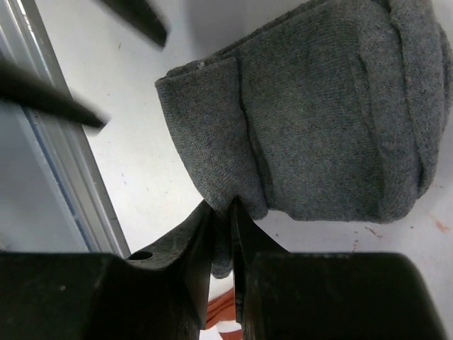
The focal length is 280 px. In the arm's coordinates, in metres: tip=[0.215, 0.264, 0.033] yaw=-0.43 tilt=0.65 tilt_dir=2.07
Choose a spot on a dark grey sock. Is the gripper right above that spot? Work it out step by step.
Dark grey sock: pixel (313, 120)
Going straight down, the gripper lands at: (238, 188)
Offset right in the image ≈ 0.038 m
Offset up in the image ≈ 0.048 m
Image right, in the arm's axes = (cos(yaw), sin(yaw)) = (cos(-0.43), sin(-0.43)) = (0.909, -0.417)
Image up, in the arm's axes = (-sin(yaw), cos(yaw)) = (0.417, 0.909)
Move = offset right × image right + offset up × image up = 0.038 × (0.909, -0.417) + 0.048 × (0.417, 0.909) = (0.055, 0.028) m
New position = tip + move = (0.215, 0.264) + (0.055, 0.028) = (0.270, 0.292) m
Distance to move = √(0.055² + 0.028²) = 0.062 m
Lined up (within 0.02 m)? 0.062 ≥ 0.02, so no
